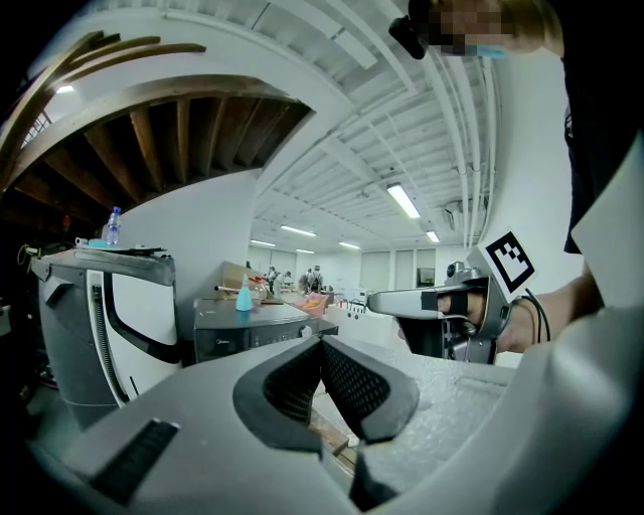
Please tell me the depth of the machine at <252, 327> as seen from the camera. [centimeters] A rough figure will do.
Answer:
56 centimeters
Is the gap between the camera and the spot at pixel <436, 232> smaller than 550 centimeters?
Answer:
Yes
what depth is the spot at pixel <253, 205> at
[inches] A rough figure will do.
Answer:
84 inches
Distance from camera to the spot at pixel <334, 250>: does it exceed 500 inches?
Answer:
No
